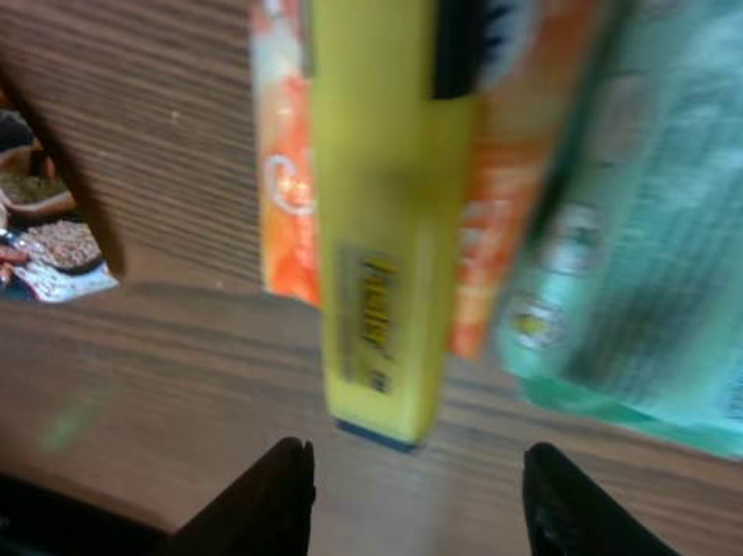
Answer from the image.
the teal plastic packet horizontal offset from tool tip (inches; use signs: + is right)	+2.0
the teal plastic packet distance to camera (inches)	3.4
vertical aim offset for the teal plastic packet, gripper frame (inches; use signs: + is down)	-1.2
